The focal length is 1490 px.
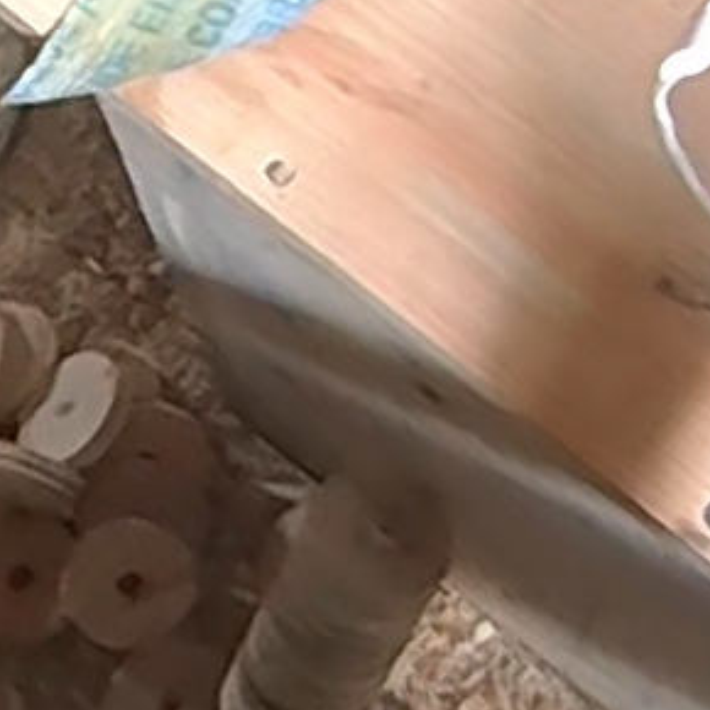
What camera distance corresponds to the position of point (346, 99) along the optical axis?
38.5 centimetres

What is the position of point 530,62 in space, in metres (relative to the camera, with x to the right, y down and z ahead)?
(0.046, -0.077, 0.387)

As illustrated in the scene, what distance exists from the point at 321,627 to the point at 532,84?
0.212 metres

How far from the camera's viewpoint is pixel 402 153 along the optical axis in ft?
1.248

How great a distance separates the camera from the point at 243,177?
380 mm

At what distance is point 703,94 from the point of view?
1.247 feet

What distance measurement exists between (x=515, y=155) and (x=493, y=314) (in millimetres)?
44

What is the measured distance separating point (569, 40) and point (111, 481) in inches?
13.64

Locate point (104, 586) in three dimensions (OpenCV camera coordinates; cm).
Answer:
(-10.1, 9.2, 64.5)

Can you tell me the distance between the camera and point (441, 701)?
2.070ft

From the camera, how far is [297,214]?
14.85 inches

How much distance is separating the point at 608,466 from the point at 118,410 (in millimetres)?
338

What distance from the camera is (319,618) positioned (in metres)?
0.511

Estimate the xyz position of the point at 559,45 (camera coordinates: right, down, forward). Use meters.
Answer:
(0.054, -0.082, 0.388)

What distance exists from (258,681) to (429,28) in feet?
0.846

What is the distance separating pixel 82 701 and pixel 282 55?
13.68 inches

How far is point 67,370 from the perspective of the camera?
0.668m

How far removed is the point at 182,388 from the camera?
0.689 metres
